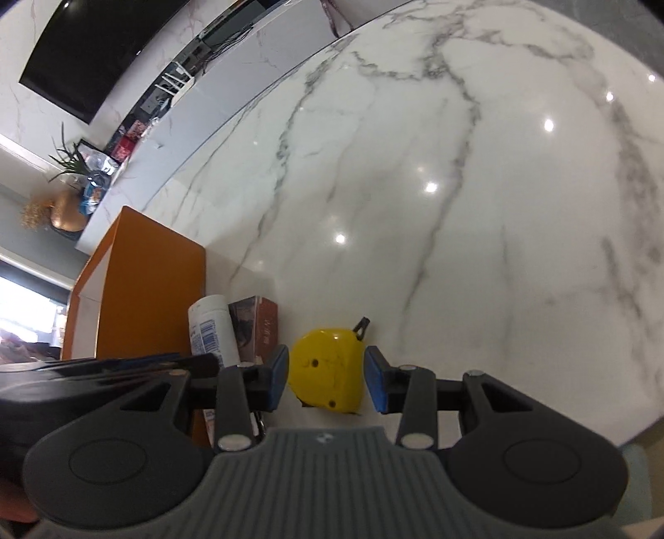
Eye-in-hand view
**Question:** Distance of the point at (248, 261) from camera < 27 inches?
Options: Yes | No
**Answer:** Yes

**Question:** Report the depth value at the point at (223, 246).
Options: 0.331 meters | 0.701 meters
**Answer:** 0.331 meters

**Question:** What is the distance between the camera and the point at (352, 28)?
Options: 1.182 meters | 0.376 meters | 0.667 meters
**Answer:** 1.182 meters

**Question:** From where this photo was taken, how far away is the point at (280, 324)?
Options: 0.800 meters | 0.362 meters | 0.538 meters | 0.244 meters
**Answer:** 0.244 meters

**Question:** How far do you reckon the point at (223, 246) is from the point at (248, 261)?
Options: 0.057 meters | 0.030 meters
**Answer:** 0.057 meters

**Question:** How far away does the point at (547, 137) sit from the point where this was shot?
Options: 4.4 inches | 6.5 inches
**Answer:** 6.5 inches

